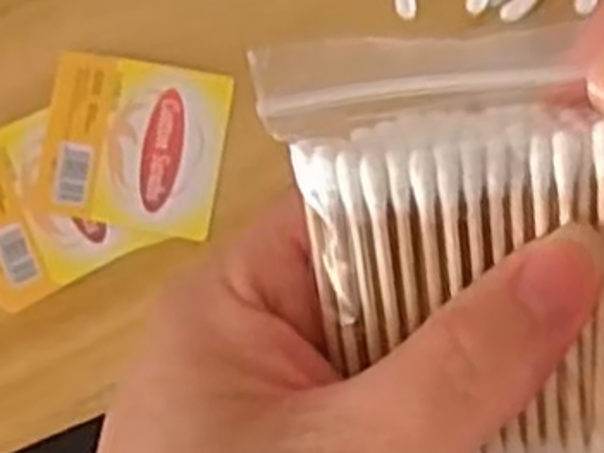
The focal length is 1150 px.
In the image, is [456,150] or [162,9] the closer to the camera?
[456,150]

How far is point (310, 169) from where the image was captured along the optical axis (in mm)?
191

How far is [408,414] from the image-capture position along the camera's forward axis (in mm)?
183

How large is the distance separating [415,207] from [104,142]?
111 mm

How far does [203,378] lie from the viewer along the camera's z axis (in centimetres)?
19.7

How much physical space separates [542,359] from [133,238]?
0.399 ft

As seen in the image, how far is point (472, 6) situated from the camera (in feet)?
0.880

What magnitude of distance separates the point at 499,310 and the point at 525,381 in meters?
0.012

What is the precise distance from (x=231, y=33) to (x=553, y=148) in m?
0.114

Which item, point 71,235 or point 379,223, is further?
point 71,235

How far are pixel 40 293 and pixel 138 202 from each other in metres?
0.033

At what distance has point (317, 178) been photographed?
0.191m

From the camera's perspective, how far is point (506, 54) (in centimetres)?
18.5

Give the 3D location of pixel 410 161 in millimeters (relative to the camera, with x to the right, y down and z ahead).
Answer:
(18, -11, 187)

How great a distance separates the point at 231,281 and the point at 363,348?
26mm

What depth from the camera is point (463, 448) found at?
7.25 inches

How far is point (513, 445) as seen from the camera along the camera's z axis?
215 millimetres

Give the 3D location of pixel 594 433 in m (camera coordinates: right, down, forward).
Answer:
(0.055, 0.039, 0.212)

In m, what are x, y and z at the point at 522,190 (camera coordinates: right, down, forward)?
(0.037, -0.006, 0.192)

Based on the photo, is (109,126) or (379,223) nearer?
(379,223)

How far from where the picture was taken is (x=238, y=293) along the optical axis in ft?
0.664
